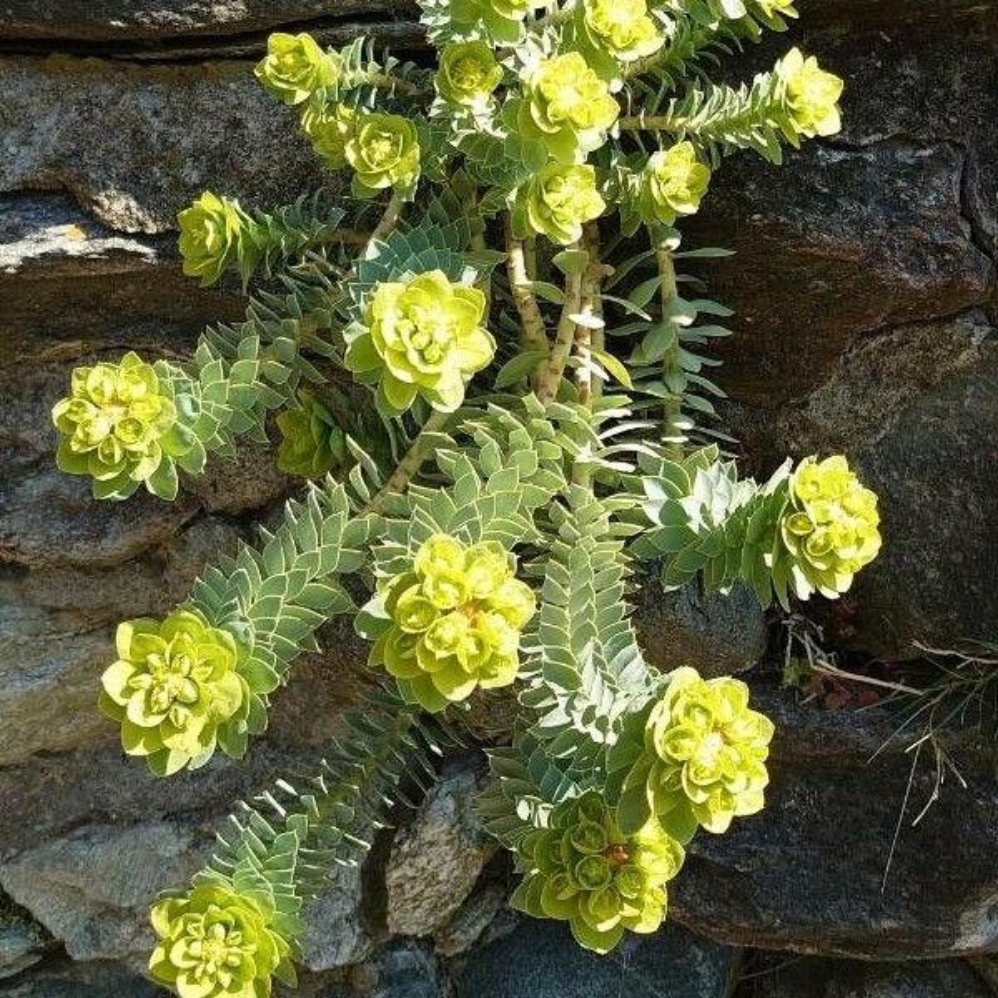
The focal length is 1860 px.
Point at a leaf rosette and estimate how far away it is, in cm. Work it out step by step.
Pixel: (451, 621)
Endpoints: (400, 687), (506, 553)
Apparent size = √((506 − 400)² + (687 − 553)²) = 171 px
True size ≈ 6.7 cm
Depth = focal length × true size / apparent size = 1860 × 6.7 / 171 = 72.9 cm
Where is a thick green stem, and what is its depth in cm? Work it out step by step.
Pixel: (672, 350)
Endpoints: (664, 243), (676, 459)
Apparent size = √((676 − 664)² + (459 − 243)²) = 216 px
True size ≈ 10.8 cm
Depth = focal length × true size / apparent size = 1860 × 10.8 / 216 = 93.0 cm
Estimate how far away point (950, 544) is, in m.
0.996
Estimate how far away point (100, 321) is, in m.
0.983
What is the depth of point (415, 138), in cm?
85.0
